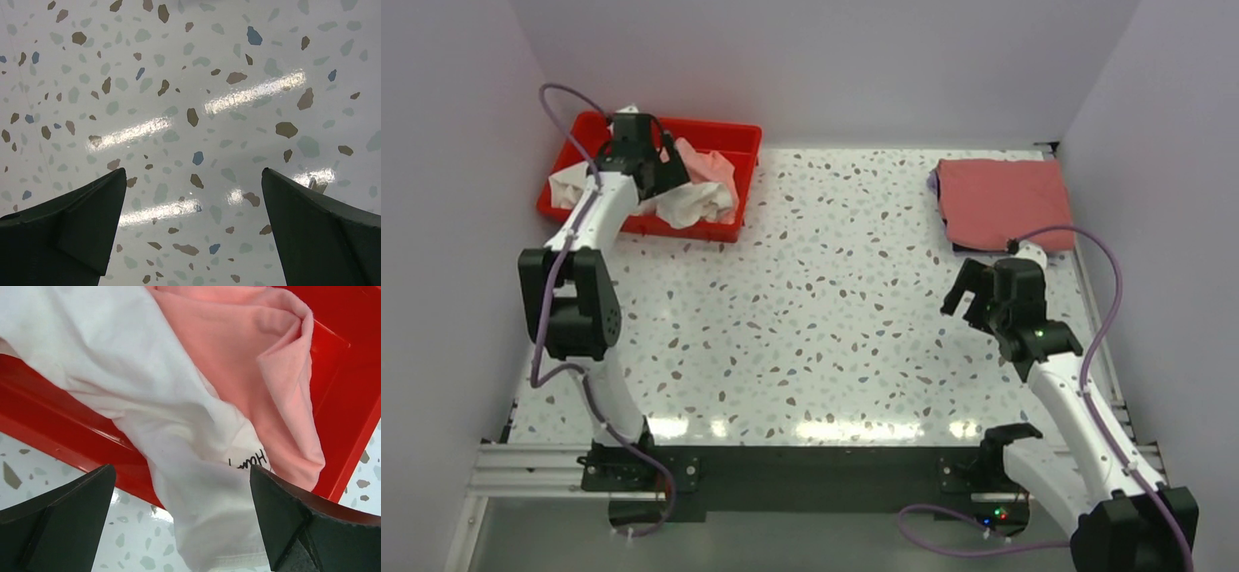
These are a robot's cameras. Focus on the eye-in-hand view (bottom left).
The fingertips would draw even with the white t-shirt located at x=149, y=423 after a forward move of 4.2 centimetres.
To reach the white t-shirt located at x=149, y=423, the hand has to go left.
